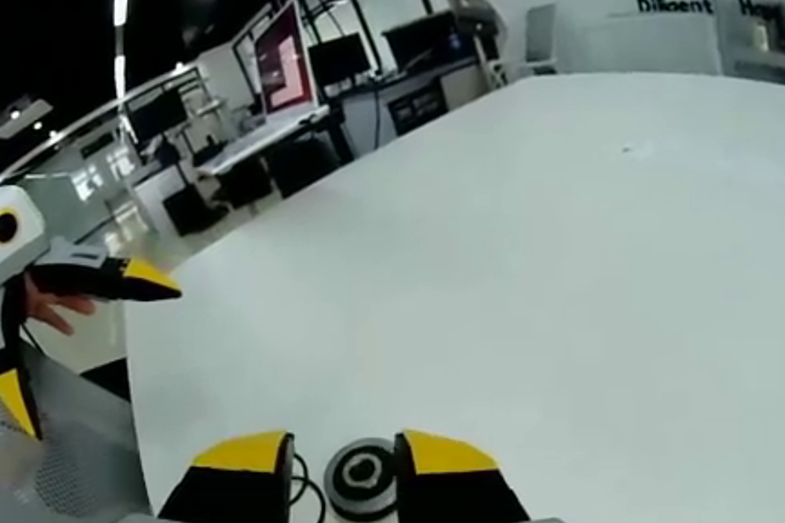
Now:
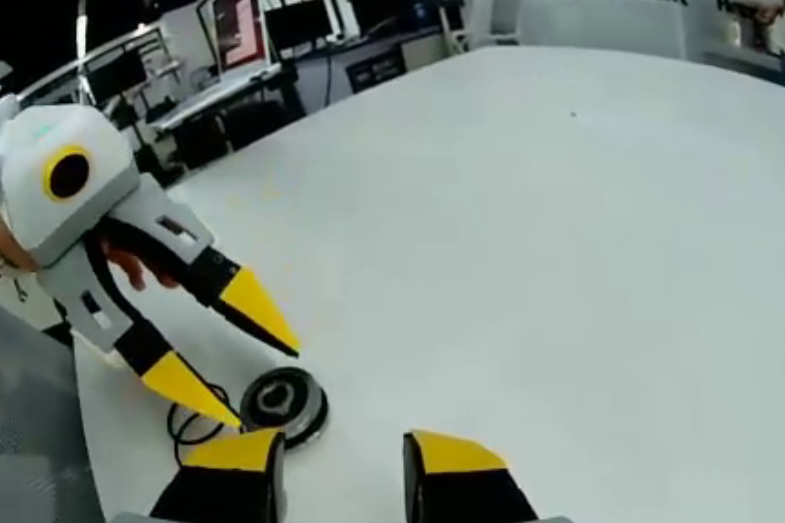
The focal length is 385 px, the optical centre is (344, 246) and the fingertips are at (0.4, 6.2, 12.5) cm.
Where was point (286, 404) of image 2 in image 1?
[373, 478]
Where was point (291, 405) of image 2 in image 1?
[379, 480]
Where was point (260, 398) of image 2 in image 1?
[346, 471]
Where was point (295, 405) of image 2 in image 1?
[382, 480]
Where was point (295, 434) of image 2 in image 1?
[382, 507]
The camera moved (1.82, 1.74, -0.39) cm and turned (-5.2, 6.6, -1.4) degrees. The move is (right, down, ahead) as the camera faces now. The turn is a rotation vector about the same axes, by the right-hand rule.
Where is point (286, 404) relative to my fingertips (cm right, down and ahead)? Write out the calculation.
In image 1: (373, 478)
Lens distortion: too large to triangulate
Depth ≈ 16.7 cm
Right of the camera ≈ -2.7 cm
Down from the camera ≈ 7.3 cm
Offset = (right, down, depth) - fingertips = (-2.7, 7.3, 16.7) - (0.4, 6.2, 12.5) = (-3.1, 1.1, 4.2) cm
Would the fingertips close on that exact spot? no
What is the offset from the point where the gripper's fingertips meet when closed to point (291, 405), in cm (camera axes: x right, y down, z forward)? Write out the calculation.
In image 1: (379, 480)
Lens distortion: too large to triangulate
Depth ≈ 16.6 cm
Right of the camera ≈ -2.4 cm
Down from the camera ≈ 7.4 cm
Offset = (right, down, depth) - fingertips = (-2.4, 7.4, 16.6) - (0.4, 6.2, 12.5) = (-2.8, 1.2, 4.1) cm
Would the fingertips close on that exact spot? no
